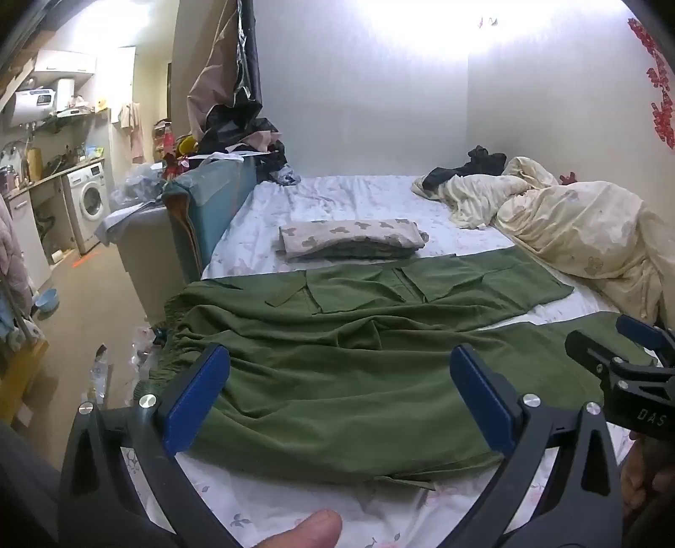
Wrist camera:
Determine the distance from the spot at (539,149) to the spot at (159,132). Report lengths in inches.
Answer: 157.9 in
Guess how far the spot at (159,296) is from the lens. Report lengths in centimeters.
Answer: 78.0 cm
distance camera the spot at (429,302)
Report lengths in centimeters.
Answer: 48.1 cm
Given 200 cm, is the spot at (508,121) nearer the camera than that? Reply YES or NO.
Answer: YES
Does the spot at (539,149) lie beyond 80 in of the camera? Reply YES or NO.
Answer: NO
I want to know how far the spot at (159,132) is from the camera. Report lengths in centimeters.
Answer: 251.4 cm
